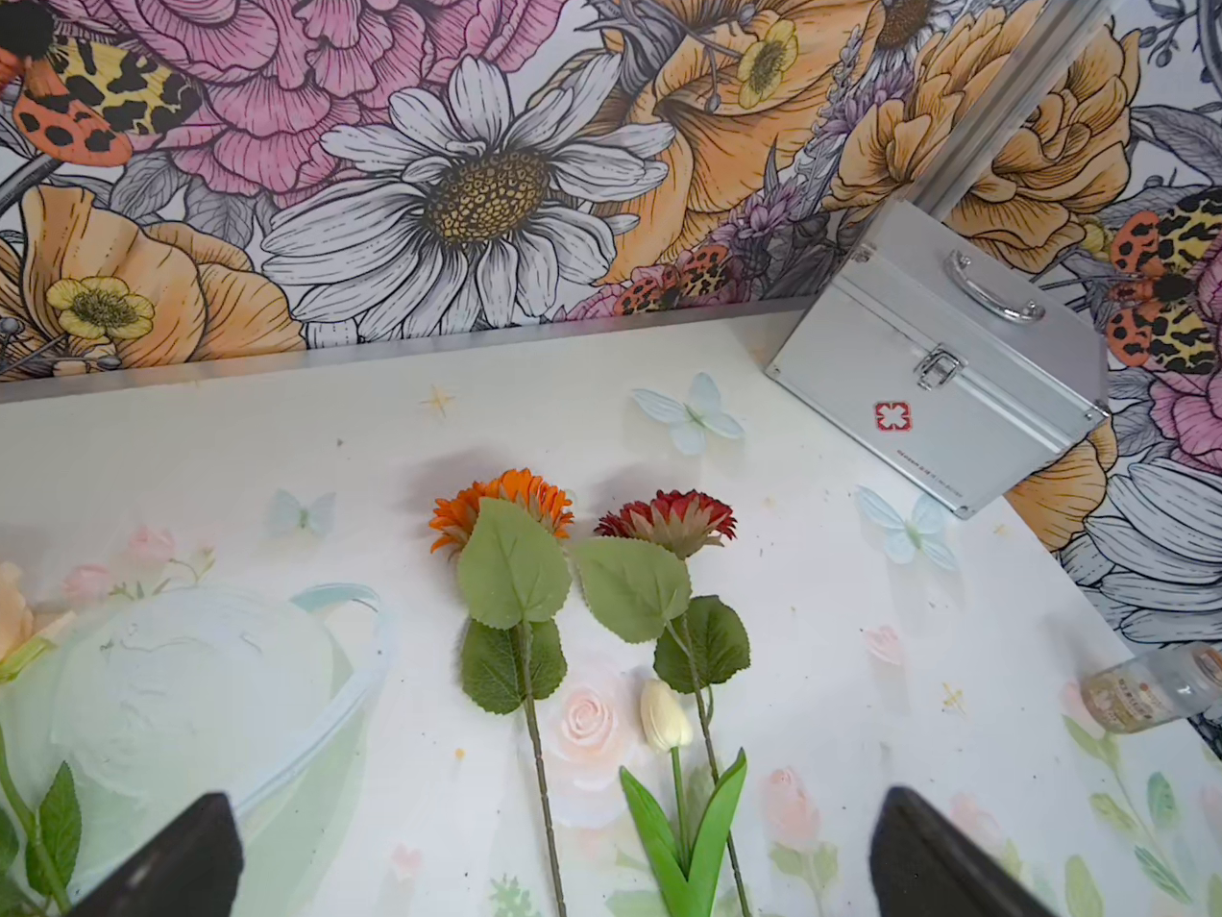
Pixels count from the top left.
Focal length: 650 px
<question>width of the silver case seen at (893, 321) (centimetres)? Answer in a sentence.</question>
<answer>Measured across, the silver case seen at (893, 321) comes to 25.3cm.</answer>
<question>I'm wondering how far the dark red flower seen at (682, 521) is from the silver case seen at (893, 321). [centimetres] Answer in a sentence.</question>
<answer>The straight-line distance between the silver case seen at (893, 321) and the dark red flower seen at (682, 521) is 31.1cm.</answer>
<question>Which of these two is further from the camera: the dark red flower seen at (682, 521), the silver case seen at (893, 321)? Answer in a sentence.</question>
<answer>Of the dark red flower seen at (682, 521) and the silver case seen at (893, 321), the camera is farther from the silver case.</answer>
